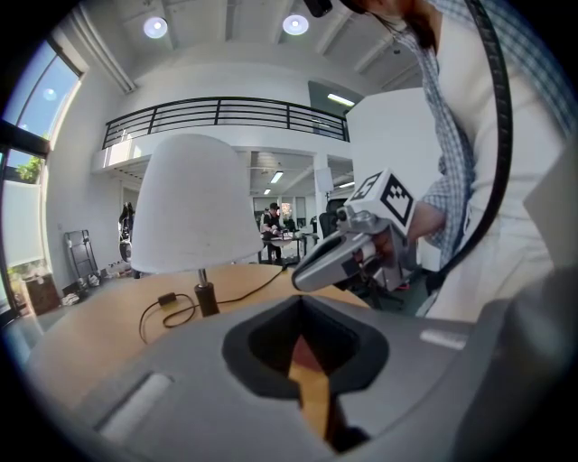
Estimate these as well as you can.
How far would I have to move to get from the spot at pixel <203, 121> to the spot at pixel <186, 318> in a straight line in m?

3.19 meters

Is the spot at pixel <340, 171> nearer than 8.5 meters to the camera or not?

yes

Is the spot at pixel <416, 219> located more distant from the camera compared to the spot at pixel <396, 293>?

no

the camera and the spot at pixel <203, 121> less than 0.9 meters apart?

no

